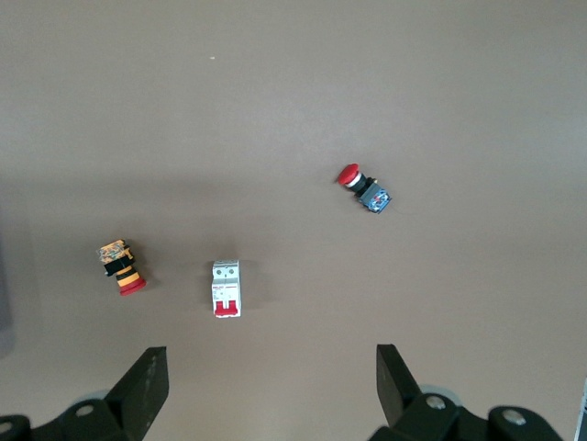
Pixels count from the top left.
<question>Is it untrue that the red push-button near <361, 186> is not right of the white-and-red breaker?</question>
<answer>yes</answer>
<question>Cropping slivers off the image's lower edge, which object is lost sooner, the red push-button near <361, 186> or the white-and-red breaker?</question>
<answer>the white-and-red breaker</answer>
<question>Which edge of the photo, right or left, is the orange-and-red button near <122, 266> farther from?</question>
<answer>right</answer>
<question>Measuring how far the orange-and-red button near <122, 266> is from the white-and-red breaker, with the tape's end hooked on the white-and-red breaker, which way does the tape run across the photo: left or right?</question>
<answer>left</answer>
